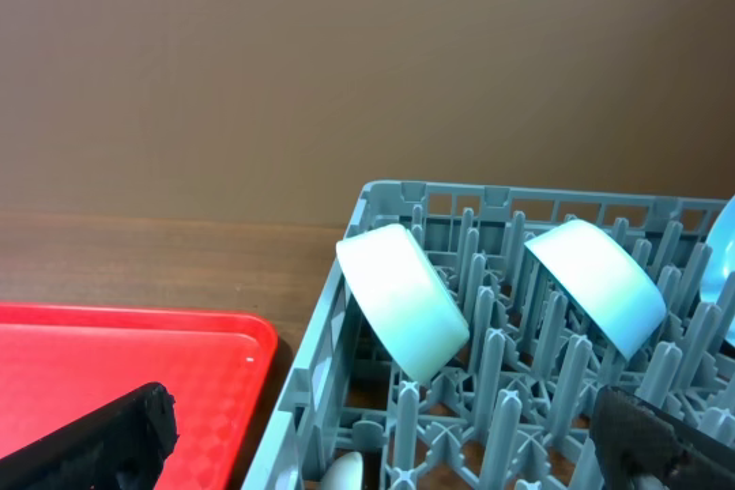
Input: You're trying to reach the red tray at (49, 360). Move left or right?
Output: left
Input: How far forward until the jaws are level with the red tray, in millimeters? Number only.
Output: 220
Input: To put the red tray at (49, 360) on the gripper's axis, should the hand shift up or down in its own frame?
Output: down
